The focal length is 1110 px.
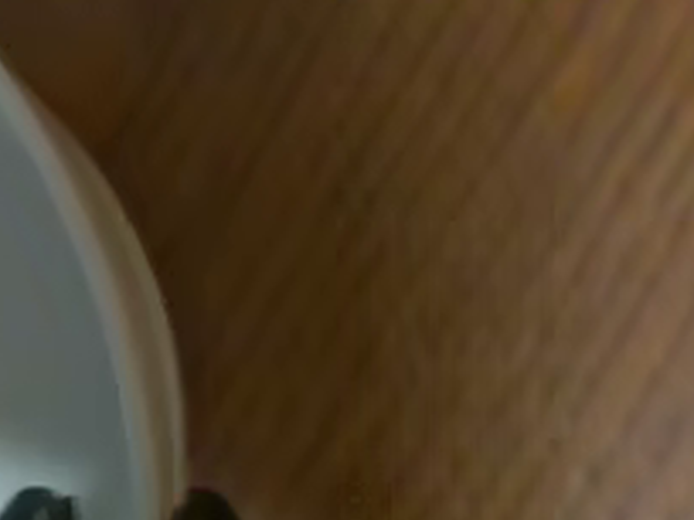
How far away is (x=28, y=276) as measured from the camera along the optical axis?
126 mm

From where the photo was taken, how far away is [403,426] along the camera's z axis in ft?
0.42

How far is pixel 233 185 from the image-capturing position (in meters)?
0.13

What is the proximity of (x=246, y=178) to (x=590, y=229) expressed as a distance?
0.04m

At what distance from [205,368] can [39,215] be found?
2.6cm

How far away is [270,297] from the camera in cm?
12.9

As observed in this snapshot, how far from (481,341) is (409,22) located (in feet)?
0.12

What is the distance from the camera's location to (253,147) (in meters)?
0.13

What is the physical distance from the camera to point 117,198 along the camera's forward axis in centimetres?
13.0

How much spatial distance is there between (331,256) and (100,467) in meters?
0.04

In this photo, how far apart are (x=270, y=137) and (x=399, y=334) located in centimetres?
2.6

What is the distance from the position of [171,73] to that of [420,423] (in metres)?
0.05

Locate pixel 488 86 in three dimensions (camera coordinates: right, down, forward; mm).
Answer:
(15, -19, 124)

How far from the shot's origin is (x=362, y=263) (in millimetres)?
127

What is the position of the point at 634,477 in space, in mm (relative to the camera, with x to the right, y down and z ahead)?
(29, 22, 125)

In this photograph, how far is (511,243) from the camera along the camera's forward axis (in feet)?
0.41

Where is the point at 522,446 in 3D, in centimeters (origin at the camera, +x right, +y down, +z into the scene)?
(1.8, 2.0, 12.6)

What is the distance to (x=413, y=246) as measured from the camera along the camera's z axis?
12.6cm
